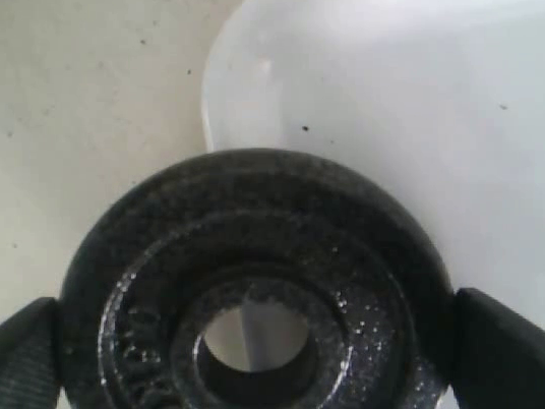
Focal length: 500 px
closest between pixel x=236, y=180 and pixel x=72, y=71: pixel x=236, y=180
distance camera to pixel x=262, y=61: 12.2 cm
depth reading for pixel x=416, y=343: 10.8 cm
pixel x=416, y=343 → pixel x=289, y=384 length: 3.0 cm
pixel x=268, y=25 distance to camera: 11.7 cm
